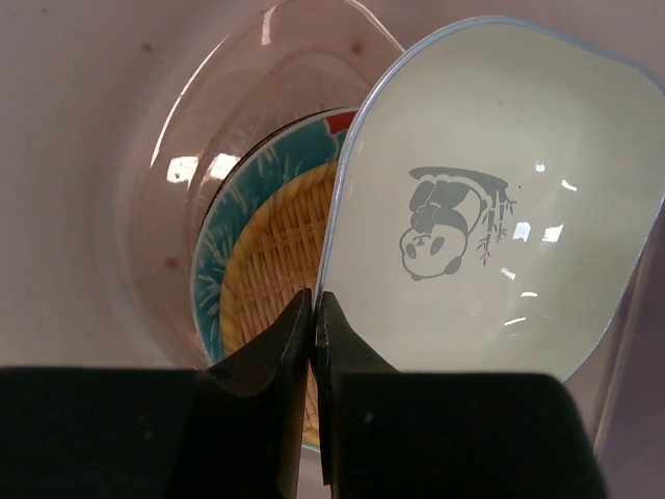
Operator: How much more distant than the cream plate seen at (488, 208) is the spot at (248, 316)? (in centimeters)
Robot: Around 3.9 cm.
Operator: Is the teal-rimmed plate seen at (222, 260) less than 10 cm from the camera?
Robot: No.
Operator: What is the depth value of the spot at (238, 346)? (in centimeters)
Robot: Around 23.2 cm.
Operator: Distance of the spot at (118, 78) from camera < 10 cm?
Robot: No.
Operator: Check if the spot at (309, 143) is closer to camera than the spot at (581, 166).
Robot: No.
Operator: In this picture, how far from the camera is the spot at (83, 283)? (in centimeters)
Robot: Around 24.9 cm.
